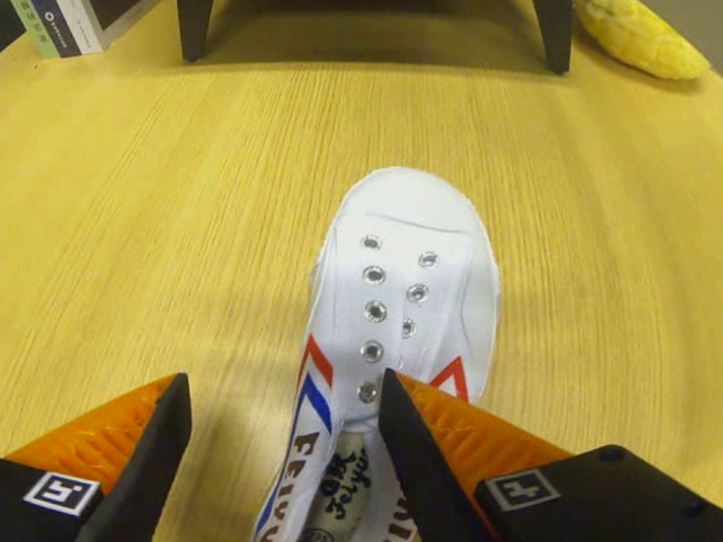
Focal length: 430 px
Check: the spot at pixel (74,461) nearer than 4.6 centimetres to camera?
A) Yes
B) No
B)
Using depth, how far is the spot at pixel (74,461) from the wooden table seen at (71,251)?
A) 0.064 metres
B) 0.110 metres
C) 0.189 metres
C)
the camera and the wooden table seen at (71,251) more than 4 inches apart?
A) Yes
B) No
A)
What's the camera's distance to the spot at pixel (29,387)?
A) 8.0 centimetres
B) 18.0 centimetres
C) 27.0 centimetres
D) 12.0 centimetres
B)
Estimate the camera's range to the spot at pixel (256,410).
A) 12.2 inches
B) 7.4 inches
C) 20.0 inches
B)
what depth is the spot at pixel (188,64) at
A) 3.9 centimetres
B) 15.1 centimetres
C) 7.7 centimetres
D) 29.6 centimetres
D)
